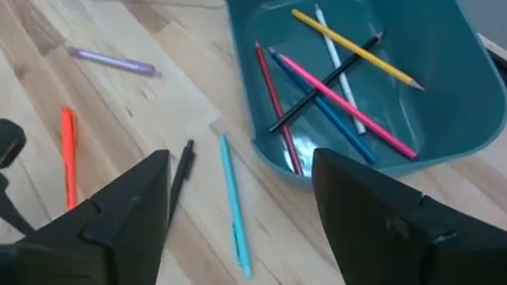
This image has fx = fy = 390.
To look directly at the orange pencil at (x=68, y=116), should a person sharing the camera's viewpoint turn left or right?
[A] left
[B] right
-> A
If a plan requires the black pencil at (x=291, y=114) to be right of the gripper in the camera view, is that requirement met?
[A] no
[B] yes
-> B
In standard image pixel coordinates, would the check x(the yellow pen at (x=302, y=17)) < x(the orange pencil at (x=68, y=116)) pass?
[A] yes
[B] no
-> B
Suppose the image is mirrored top-to-bottom; is the yellow pen at (x=302, y=17) then positioned higher in it than the black pencil at (x=291, y=114)?
[A] no
[B] yes
-> A
